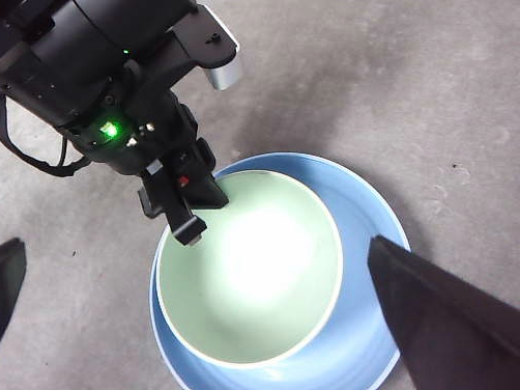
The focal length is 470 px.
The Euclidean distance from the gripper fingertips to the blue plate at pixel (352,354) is 9.7 inches.
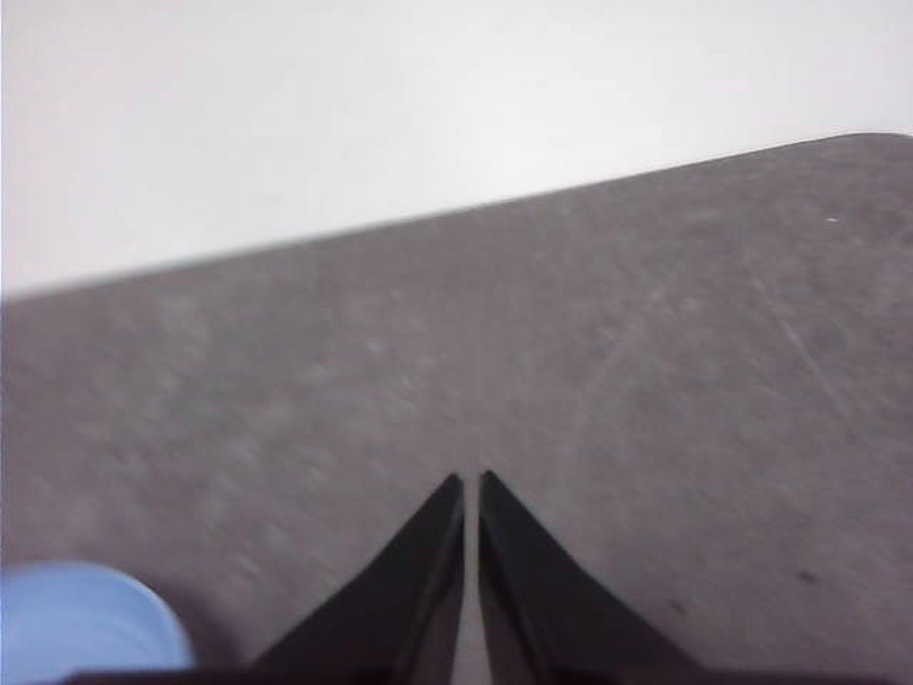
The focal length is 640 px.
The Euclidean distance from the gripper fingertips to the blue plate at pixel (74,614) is 9.9 inches.
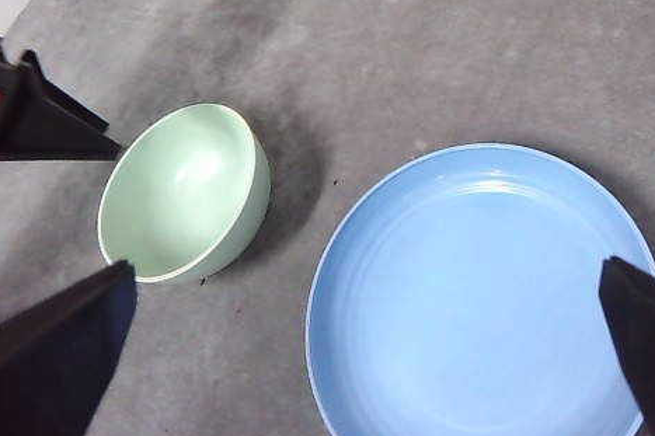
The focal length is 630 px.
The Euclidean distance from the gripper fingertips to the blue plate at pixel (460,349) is 10.0 inches.
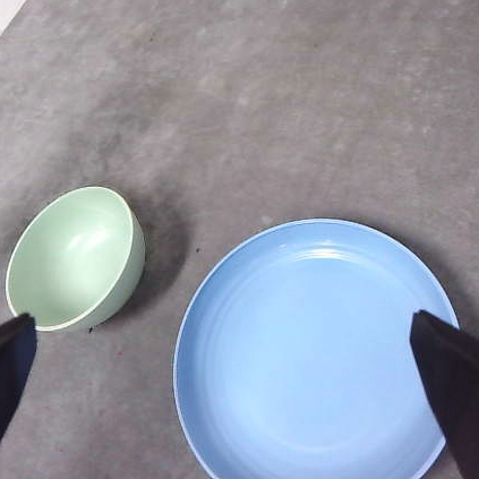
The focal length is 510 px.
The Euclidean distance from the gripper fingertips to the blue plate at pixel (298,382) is 10.1 inches.
